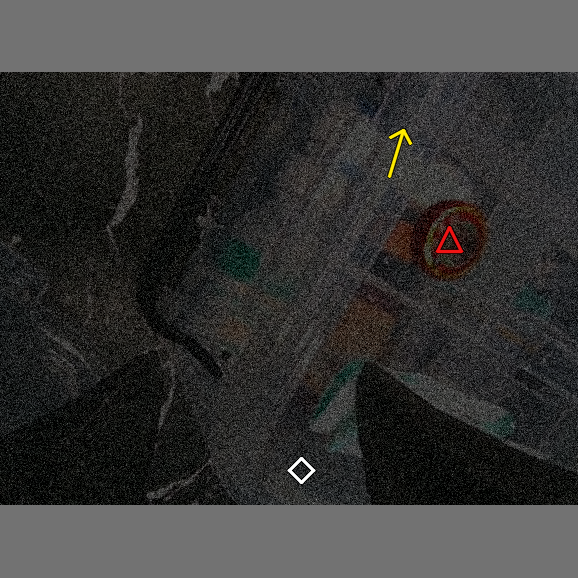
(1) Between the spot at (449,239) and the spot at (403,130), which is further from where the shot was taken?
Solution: the spot at (449,239)
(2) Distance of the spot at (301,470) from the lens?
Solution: 172 millimetres
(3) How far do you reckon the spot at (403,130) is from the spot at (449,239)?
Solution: 46 millimetres
